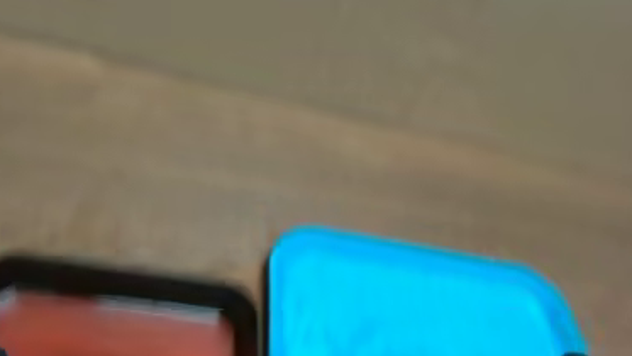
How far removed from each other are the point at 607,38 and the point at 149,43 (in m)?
0.503

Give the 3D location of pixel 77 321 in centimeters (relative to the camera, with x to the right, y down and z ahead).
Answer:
(-16.5, 9.9, 36.8)

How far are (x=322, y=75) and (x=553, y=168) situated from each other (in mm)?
352

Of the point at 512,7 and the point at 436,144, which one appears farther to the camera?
the point at 436,144

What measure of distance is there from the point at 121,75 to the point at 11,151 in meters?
0.157

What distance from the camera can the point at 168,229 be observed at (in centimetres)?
45.8

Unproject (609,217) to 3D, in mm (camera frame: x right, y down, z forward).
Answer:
(373, 51, 722)

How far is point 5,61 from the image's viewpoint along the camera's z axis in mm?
523

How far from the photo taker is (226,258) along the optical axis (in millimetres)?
459

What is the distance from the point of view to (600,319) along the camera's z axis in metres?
0.576

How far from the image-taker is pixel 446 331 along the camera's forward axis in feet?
1.600

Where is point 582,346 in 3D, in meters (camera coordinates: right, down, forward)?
(0.246, 0.157, 0.522)

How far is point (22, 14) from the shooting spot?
21.12 inches

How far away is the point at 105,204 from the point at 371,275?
0.241 m

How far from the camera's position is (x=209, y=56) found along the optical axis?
592 millimetres

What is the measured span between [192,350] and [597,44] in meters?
0.547

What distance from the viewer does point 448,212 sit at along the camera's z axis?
609 mm

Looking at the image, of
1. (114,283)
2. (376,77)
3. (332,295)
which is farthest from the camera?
(376,77)

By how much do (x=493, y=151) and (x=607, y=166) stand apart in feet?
0.567

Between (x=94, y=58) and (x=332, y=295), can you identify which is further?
(x=94, y=58)

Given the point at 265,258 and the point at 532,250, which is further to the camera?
the point at 532,250

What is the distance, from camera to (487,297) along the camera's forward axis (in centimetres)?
53.4

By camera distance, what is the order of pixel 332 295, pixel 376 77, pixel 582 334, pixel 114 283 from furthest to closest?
pixel 376 77 → pixel 582 334 → pixel 332 295 → pixel 114 283
